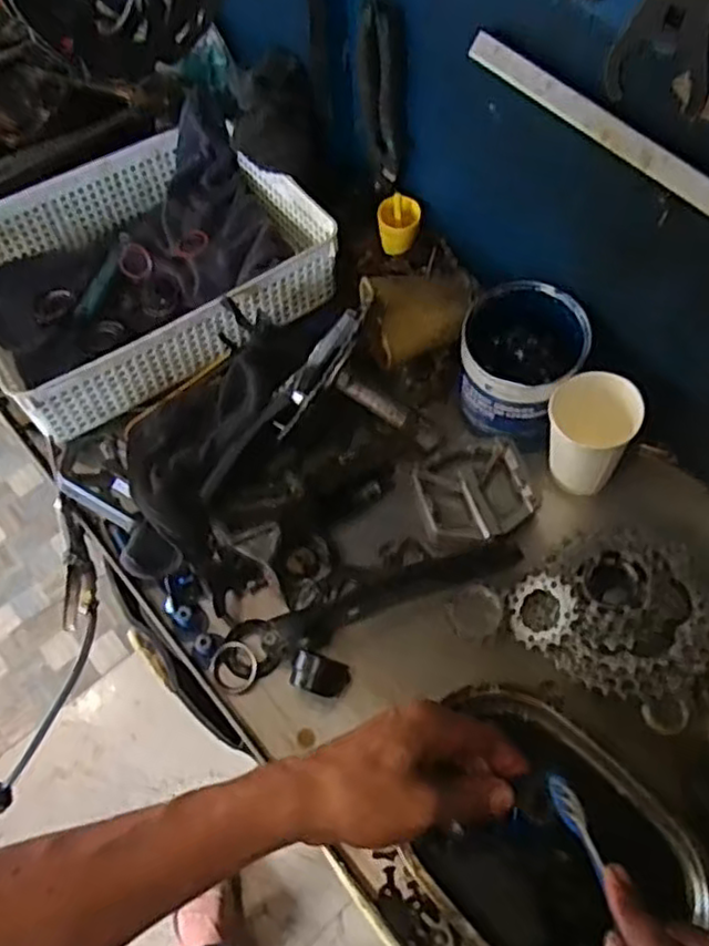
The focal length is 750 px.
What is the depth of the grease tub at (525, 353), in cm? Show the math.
Edges: (525, 280), (526, 448)
Real size ≈ 14.7 cm
Size in pixels = √((526 - 525)² + (448 - 280)²) = 168 px
Distance from the camera = focal length · real size / size in pixels = 750 · 14.7 / 168 = 65.6 cm
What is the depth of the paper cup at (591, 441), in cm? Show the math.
Edges: (592, 371), (592, 495)
Real size ≈ 10.3 cm
Size in pixels = 495 - 371 = 124 px
Distance from the camera = focal length · real size / size in pixels = 750 · 10.3 / 124 = 62.3 cm
